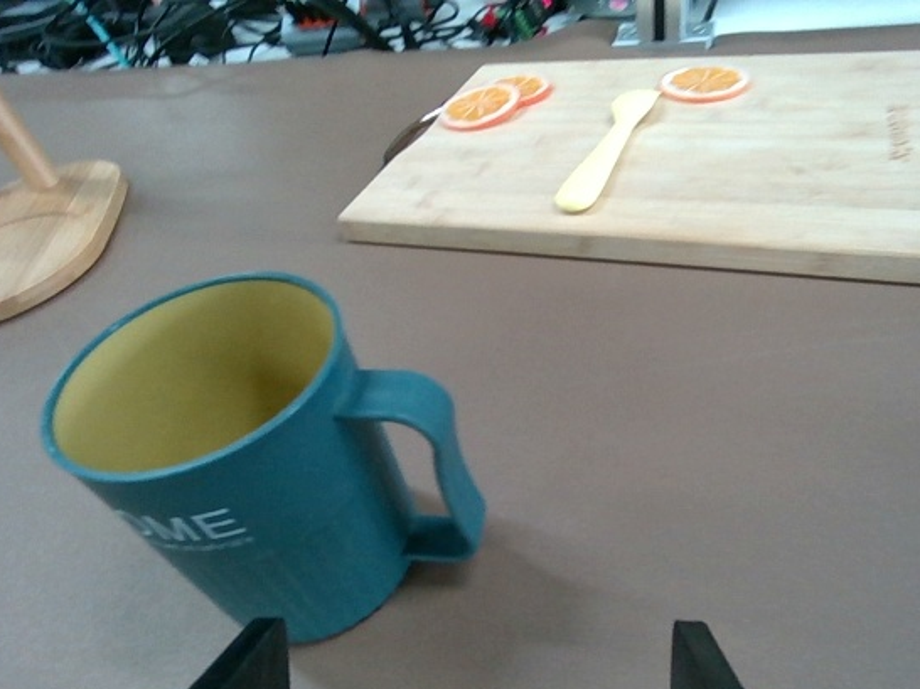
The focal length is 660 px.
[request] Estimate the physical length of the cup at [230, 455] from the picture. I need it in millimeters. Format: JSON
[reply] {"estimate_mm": 121}
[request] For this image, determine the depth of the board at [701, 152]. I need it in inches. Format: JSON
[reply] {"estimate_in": 14.9}
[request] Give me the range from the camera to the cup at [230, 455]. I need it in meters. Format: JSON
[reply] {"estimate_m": 0.152}
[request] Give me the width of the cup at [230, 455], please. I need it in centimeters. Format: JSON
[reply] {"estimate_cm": 7.8}
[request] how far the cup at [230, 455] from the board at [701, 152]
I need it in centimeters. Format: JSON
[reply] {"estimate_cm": 32.7}
